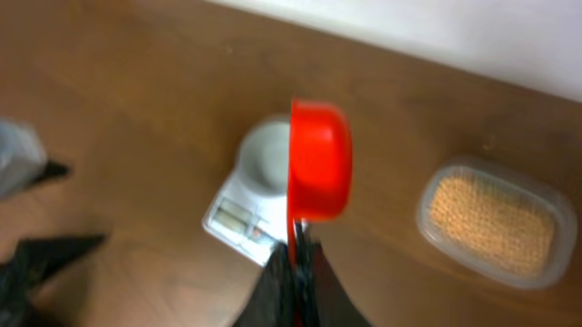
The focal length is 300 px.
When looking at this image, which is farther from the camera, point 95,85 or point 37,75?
point 37,75

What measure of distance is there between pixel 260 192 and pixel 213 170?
13.7 cm

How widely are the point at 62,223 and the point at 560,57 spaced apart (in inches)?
35.03

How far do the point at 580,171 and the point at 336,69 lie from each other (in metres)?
0.417

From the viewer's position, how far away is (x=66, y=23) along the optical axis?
807 mm

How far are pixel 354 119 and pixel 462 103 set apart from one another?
186mm

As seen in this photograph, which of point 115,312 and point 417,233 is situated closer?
point 417,233

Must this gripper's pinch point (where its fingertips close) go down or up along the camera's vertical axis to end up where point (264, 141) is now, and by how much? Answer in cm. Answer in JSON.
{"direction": "up", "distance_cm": 6.8}

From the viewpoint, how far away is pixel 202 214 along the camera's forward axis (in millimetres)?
518

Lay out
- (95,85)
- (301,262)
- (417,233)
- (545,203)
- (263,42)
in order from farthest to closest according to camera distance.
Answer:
(95,85)
(263,42)
(417,233)
(545,203)
(301,262)

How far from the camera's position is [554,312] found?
1.244 feet

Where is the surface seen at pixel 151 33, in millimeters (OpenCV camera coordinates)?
(-339, -320, 726)

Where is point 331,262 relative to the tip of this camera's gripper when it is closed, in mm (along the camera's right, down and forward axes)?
(66, 120, 356)

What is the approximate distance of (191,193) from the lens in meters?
0.537

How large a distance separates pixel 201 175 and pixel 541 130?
57.6 cm

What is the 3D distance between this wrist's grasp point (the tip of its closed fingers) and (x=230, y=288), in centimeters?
41.3

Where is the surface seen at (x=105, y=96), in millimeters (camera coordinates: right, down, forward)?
(-419, -150, 671)

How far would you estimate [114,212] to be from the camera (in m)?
0.553

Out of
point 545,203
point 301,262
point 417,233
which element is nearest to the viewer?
point 301,262

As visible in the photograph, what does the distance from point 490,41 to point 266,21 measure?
438 millimetres

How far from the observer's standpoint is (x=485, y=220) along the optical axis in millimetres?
386

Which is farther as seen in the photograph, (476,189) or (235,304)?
(235,304)

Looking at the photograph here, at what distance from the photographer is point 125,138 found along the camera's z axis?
613 millimetres

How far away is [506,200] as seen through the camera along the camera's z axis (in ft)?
1.287

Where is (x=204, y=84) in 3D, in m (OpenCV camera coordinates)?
(-0.180, -0.167, 0.630)

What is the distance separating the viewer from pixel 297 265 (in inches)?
3.20

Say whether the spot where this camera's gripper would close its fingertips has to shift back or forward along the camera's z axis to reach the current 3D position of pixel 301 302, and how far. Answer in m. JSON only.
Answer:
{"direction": "back", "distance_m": 0.028}
